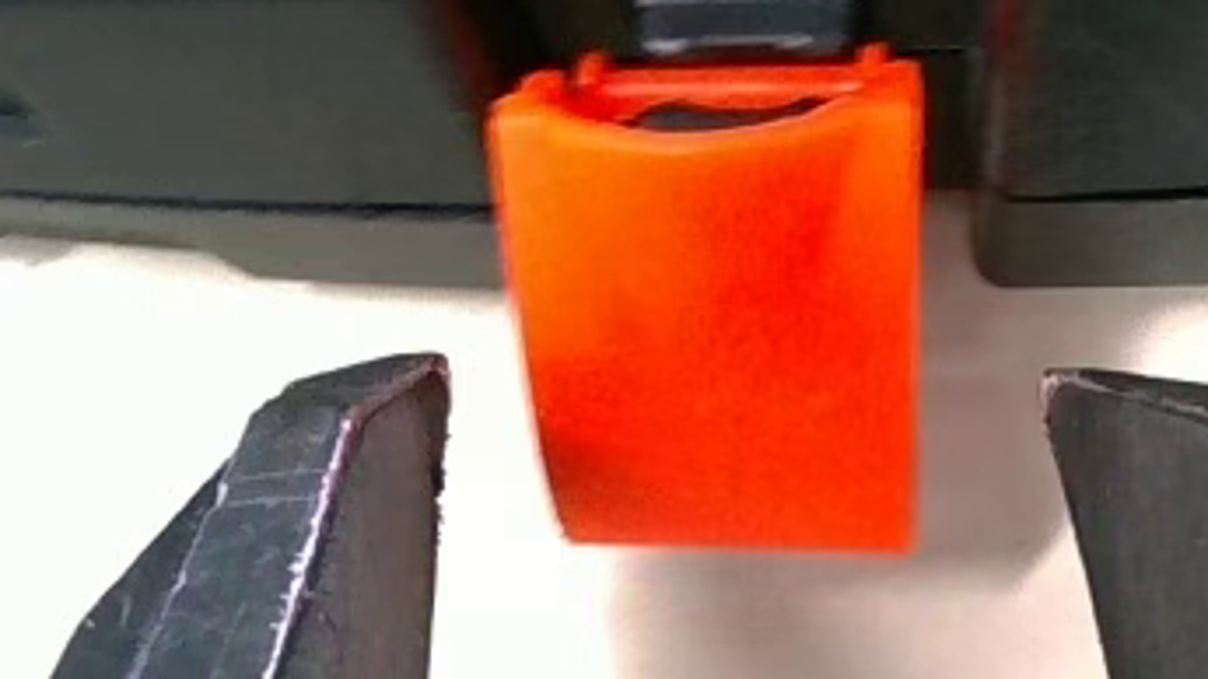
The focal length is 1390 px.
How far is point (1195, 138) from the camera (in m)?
0.098
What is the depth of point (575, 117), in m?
0.091
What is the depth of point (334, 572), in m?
0.072
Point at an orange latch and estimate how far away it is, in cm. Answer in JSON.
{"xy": [709, 222], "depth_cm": 8.9}
